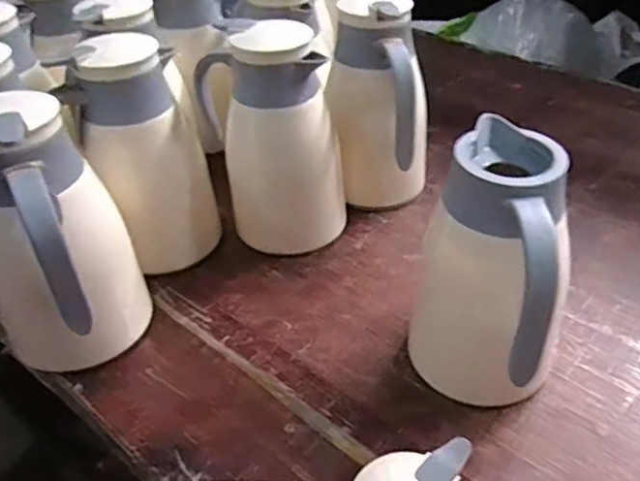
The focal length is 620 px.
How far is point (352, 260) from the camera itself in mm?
731

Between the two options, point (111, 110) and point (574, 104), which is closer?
point (111, 110)

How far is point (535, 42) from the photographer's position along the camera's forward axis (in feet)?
4.277

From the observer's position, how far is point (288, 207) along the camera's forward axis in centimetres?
71.0

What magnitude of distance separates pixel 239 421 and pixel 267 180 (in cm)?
26.7

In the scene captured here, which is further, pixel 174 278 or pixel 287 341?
pixel 174 278

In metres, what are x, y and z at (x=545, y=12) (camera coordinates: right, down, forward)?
(0.503, -0.507, 1.358)

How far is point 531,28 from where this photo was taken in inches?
51.78

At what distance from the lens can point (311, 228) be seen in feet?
2.406

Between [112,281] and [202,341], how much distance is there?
0.354 ft

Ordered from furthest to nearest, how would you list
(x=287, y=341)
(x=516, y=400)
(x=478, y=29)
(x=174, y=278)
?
(x=478, y=29) > (x=174, y=278) > (x=287, y=341) > (x=516, y=400)

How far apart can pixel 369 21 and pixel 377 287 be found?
0.297 meters

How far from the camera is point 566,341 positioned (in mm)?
619

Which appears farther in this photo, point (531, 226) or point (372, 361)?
point (372, 361)

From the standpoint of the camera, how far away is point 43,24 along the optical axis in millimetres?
824

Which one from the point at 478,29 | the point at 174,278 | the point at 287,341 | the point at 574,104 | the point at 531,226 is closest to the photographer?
the point at 531,226

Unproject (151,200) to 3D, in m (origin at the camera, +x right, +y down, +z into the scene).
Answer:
(-0.178, -0.043, 0.669)

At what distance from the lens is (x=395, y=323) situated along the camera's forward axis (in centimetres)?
65.5

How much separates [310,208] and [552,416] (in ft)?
1.100

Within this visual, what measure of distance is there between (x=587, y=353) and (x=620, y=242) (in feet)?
0.667

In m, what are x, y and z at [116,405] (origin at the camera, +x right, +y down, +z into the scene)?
(-0.188, 0.153, 0.588)

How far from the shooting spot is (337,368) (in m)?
0.609

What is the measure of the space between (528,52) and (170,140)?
933mm
